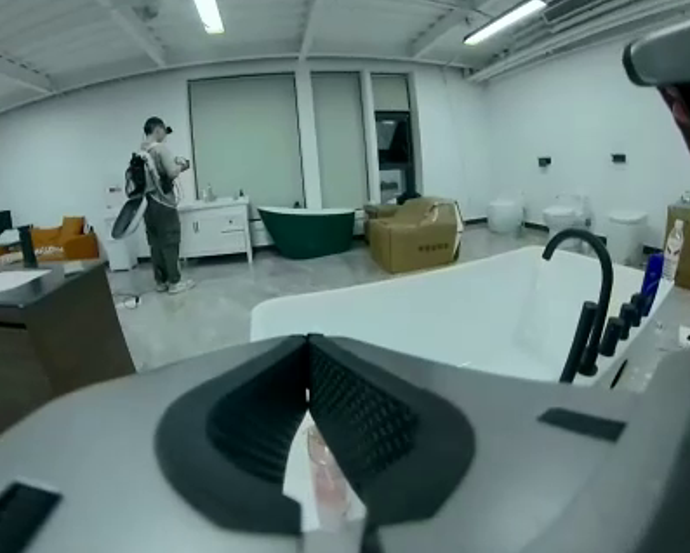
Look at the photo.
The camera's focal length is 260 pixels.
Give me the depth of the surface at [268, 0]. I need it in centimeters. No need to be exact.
It's about 154 cm away.
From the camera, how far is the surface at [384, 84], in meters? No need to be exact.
Maybe 3.25 m.
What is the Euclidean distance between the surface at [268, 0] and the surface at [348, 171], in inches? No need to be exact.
My estimate is 95 in.
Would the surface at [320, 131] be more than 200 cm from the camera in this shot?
yep
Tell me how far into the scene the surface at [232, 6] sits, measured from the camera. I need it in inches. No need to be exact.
It's about 59 in away.
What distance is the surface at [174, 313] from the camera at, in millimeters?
The depth is 1863 mm.
